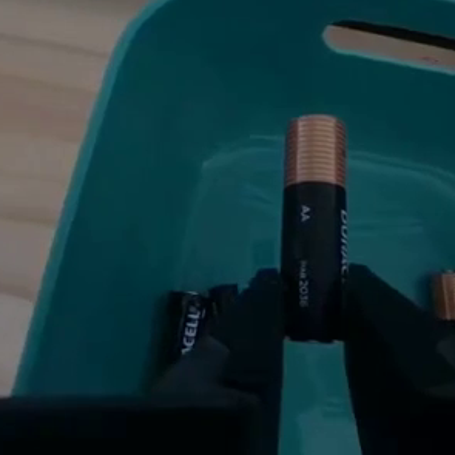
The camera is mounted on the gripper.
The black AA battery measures 1.3 cm across.
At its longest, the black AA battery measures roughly 4.8 cm.
